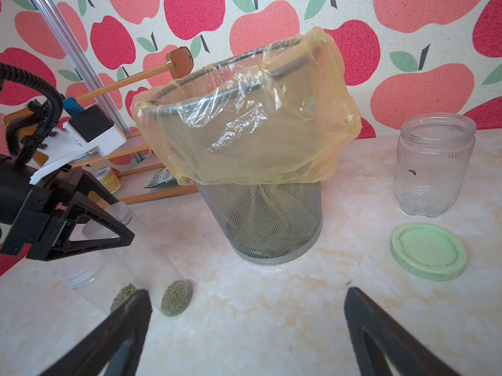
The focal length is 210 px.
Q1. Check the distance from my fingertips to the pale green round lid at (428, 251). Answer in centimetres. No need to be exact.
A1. approx. 31cm

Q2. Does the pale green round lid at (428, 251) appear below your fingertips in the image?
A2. no

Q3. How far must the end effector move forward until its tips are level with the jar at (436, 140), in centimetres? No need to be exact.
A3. approx. 20cm

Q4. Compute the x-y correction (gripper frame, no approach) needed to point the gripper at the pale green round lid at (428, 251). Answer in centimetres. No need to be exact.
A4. right by 24cm; down by 12cm

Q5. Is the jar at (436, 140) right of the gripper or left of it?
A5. right

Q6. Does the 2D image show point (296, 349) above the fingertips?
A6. no

